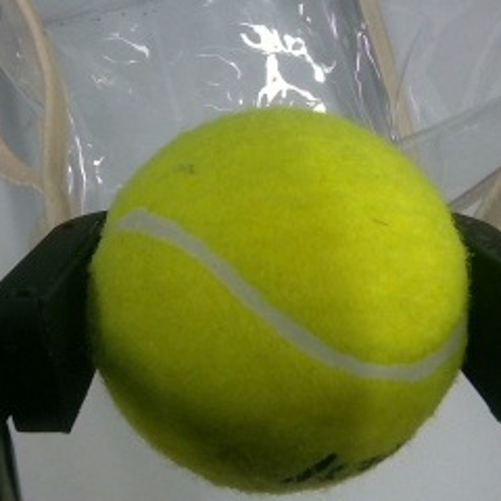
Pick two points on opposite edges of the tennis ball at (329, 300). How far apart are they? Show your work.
Actual size ≈ 6.4 cm
Endpoints: (90, 300), (466, 300)
Size in the image = 466 − 90 = 376 px
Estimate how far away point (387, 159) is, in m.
0.079
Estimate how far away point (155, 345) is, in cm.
6.9
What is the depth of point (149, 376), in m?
0.070
